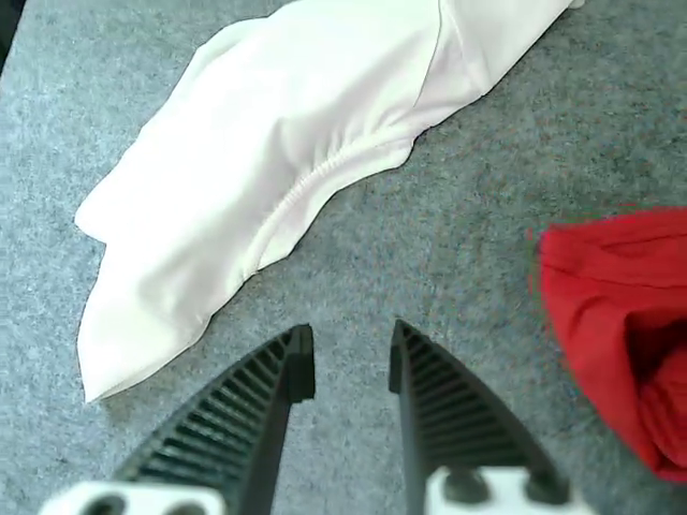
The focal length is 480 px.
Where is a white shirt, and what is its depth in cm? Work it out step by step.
Position in the image: (289, 141)
Endpoints: (201, 46), (330, 197)
Size in pixels = √((330 - 201)² + (197 - 46)²) = 199 px
Physical size ≈ 11.9 cm
Depth = focal length × physical size / size in pixels = 480 × 11.9 / 199 = 28.7 cm
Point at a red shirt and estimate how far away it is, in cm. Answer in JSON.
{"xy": [624, 321], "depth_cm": 24.4}
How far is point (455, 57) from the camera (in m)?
0.284
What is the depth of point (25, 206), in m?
0.365
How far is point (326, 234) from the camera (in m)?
0.316
